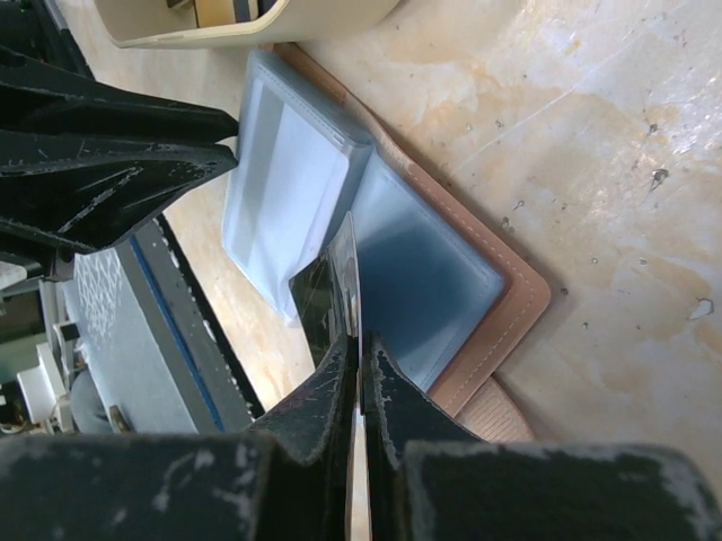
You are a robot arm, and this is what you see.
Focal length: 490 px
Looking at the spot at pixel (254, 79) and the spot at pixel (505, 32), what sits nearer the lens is the spot at pixel (505, 32).
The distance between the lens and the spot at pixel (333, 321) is 16 cm.
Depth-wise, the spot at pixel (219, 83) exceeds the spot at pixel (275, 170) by 6 cm.
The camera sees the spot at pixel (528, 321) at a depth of 14 cm.
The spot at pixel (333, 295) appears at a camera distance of 16 cm.
